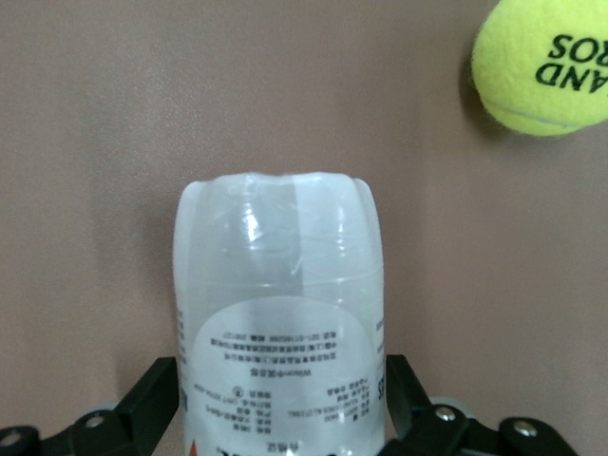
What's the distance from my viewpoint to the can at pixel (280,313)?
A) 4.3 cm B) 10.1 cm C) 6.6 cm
B

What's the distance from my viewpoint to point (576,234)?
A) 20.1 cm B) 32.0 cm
A

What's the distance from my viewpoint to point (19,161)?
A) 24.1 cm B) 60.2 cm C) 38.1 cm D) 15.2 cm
D

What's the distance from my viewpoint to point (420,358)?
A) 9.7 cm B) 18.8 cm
B

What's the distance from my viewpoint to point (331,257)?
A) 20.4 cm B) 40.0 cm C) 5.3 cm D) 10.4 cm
D

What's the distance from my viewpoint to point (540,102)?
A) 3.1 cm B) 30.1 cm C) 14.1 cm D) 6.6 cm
C

